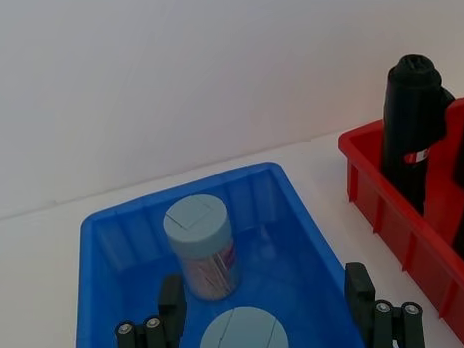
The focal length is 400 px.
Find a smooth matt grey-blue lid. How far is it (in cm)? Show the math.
Pixel: (197, 225)
Endpoints: (168, 237), (227, 215)
Apparent span = √((227 − 168)² + (237 − 215)²) = 63 px
Actual span ≈ 4.5 cm
Distance from the camera = focal length × actual span ÷ apparent span = 400 × 4.5 ÷ 63 = 28.6 cm
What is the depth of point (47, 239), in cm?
41.3
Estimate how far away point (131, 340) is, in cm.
15.0
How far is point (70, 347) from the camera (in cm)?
31.9
